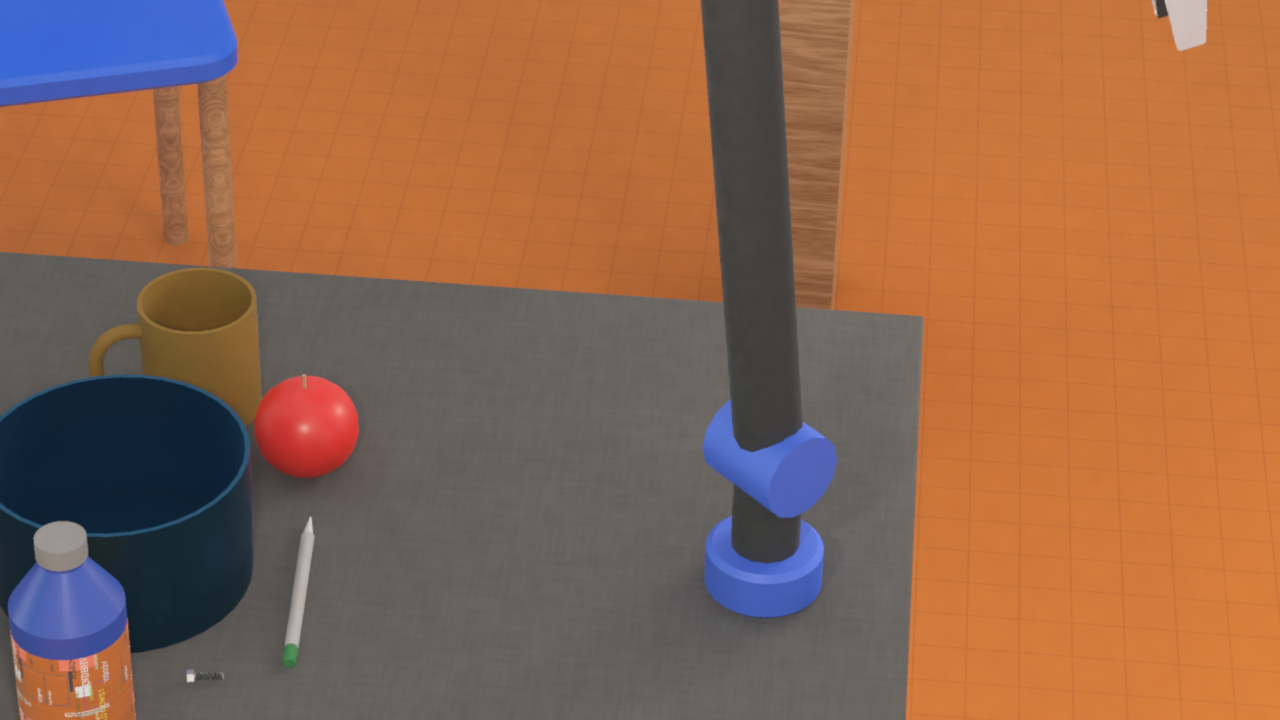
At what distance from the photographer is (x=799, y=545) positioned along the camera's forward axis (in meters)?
2.120

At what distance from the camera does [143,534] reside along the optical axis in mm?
2023

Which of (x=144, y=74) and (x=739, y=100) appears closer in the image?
(x=739, y=100)

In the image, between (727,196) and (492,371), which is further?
(492,371)

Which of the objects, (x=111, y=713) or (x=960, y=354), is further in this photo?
(x=960, y=354)

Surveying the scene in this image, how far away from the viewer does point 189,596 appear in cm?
207.0

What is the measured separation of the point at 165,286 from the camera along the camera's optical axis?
7.449 feet

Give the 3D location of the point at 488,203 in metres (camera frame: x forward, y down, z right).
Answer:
(3.858, -0.181, -0.175)

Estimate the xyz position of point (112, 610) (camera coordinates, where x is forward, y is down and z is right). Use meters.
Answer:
(1.932, 0.145, -0.306)

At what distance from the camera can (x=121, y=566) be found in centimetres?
203.4

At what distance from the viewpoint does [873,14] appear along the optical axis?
4242mm

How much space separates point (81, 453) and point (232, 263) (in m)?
1.186

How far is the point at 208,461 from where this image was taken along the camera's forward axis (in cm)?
217.0

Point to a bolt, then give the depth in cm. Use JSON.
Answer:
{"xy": [202, 676], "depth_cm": 205.2}

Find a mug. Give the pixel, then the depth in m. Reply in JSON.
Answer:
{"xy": [196, 335], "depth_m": 2.212}

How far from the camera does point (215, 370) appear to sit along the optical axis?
2232 mm

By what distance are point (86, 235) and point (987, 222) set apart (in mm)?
1031

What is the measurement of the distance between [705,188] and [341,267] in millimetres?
449

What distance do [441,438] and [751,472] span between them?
0.292 meters
